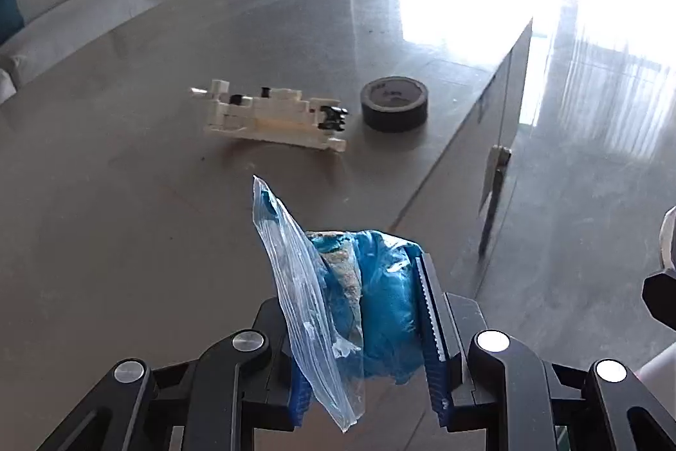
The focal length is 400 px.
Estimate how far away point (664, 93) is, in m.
1.043
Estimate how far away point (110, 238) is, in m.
0.213
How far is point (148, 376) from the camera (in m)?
0.062
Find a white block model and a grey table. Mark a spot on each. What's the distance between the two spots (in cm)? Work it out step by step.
White block model: at (273, 120), depth ≈ 27.1 cm
Grey table: at (106, 194), depth ≈ 24.5 cm
Difference in the image plane ≈ 13.6 cm
Depth difference = 27.1 - 24.5 = 2.6 cm
Distance = sqrt(difference in the image plane^2 + depth difference^2) = sqrt(13.6^2 + 2.6^2) = 13.8 cm
